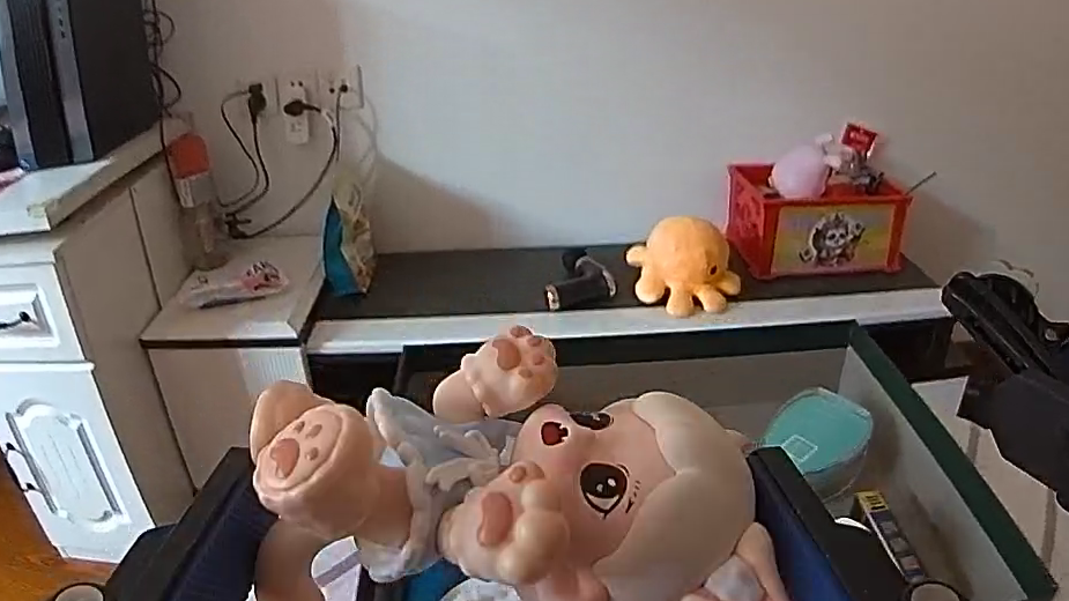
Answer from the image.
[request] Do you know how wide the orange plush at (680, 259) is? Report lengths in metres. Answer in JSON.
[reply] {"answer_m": 0.17}
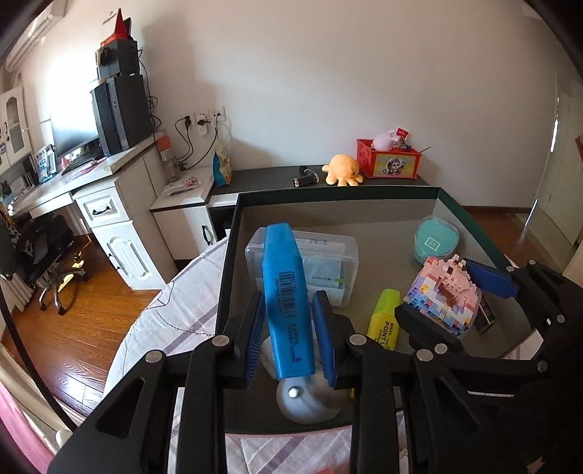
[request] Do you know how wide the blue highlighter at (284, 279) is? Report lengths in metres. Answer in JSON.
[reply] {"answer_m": 0.02}
